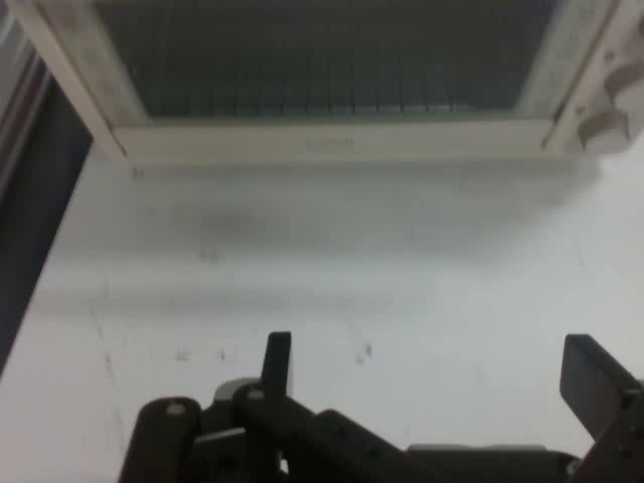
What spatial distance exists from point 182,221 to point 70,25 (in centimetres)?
20.6

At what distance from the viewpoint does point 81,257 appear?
0.576 m

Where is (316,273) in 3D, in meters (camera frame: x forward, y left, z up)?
(0.558, 0.006, -0.030)

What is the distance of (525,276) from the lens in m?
0.547

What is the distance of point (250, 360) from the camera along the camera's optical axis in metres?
0.528

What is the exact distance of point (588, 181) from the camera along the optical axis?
58.1 centimetres

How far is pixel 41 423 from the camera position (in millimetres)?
518

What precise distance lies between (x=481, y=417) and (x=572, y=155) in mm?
249

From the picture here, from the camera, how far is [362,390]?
20.28 inches

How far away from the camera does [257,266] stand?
563 mm

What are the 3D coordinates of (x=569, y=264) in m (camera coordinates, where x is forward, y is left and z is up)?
(0.550, -0.221, -0.021)

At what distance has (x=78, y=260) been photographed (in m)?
0.576

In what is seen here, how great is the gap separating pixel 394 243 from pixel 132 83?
0.876 feet

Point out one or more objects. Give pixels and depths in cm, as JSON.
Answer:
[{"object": "knob", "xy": [604, 127], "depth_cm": 51.5}]

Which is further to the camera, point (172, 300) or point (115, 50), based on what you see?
point (172, 300)

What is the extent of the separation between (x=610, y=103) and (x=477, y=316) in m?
0.206
